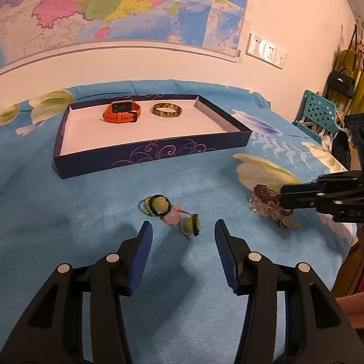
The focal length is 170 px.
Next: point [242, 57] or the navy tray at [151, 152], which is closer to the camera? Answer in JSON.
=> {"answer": "navy tray at [151, 152]"}
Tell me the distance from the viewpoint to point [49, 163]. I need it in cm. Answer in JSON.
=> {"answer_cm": 18.0}
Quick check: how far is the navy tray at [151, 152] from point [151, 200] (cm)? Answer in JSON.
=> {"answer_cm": 7.2}
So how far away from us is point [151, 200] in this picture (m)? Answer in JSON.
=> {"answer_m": 0.161}
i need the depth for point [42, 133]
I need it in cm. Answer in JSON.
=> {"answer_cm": 22.4}
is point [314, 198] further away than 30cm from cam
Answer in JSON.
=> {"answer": false}
